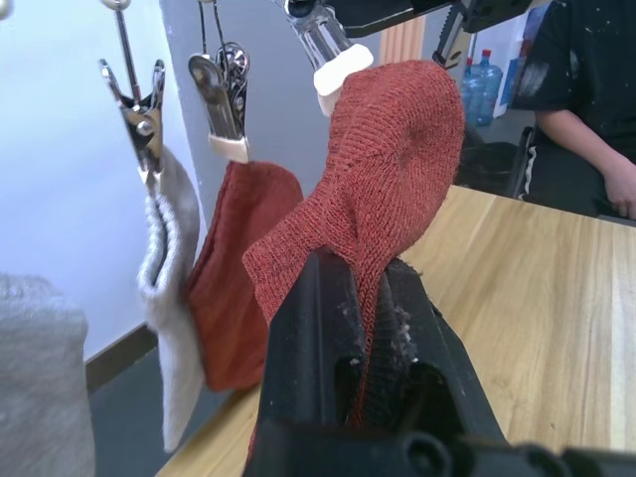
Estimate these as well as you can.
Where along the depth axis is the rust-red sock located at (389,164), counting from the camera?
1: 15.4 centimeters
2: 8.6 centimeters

2

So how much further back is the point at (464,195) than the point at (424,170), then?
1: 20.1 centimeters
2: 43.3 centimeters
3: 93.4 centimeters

2

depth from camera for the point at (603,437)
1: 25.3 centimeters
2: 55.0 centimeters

1

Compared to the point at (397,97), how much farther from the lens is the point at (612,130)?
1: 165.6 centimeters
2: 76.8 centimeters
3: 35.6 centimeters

2

